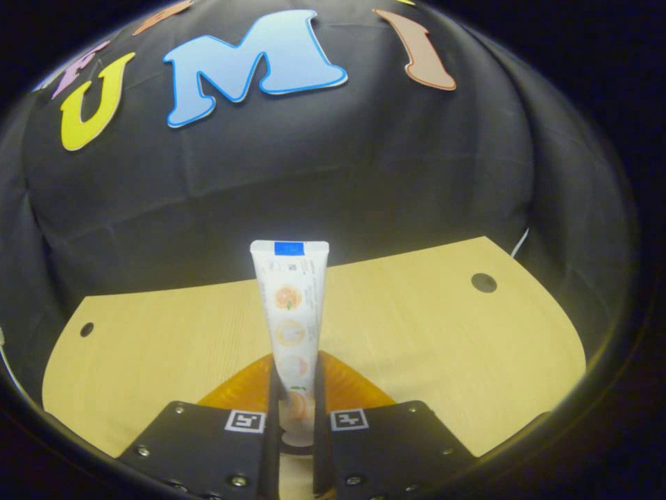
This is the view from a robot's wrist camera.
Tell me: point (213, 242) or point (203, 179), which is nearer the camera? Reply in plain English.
Checking point (213, 242) against point (203, 179), the one with less depth is point (203, 179).
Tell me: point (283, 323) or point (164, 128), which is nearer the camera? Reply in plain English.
Checking point (283, 323) against point (164, 128), the one with less depth is point (283, 323).
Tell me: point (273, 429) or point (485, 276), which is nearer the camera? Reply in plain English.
Checking point (273, 429) against point (485, 276), the one with less depth is point (273, 429).
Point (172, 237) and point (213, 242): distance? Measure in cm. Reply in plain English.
In the real scene, point (172, 237) and point (213, 242) are separated by 10.2 centimetres, point to point.
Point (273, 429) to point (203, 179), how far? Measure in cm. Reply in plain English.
Measured point to point, point (273, 429) and point (203, 179) are 43.9 centimetres apart.
